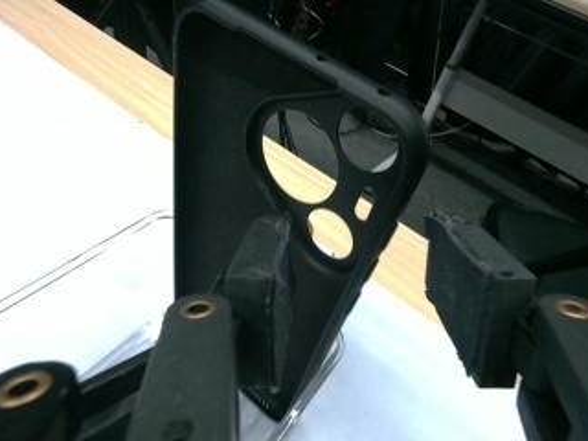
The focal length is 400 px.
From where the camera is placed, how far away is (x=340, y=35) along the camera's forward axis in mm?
1757

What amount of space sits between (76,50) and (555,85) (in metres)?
1.378

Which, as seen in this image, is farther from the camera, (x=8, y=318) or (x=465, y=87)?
(x=465, y=87)

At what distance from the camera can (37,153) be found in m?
0.296

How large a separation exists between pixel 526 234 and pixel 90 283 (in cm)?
69.6

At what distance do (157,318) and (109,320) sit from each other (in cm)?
2.3

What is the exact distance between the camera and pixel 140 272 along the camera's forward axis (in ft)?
0.793

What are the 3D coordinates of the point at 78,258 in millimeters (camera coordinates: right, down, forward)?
(-125, 22, 242)

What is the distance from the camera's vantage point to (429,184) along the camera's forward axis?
1.478m

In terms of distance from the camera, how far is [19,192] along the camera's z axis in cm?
26.8

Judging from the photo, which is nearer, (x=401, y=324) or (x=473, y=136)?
(x=401, y=324)

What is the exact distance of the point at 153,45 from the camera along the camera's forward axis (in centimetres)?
148.8

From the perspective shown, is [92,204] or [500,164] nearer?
[92,204]

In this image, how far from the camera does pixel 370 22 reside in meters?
1.633

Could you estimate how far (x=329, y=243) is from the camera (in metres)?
0.289

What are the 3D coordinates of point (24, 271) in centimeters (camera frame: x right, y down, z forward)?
(-14.6, 2.8, 23.0)

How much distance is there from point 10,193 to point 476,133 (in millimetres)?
1709
